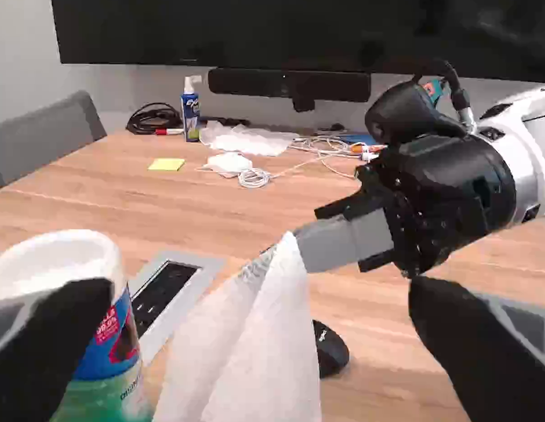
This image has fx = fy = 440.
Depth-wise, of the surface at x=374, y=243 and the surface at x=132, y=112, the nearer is the surface at x=374, y=243.
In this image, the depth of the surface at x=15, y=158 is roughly 1065 mm.
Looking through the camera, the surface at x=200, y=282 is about 666 mm away.
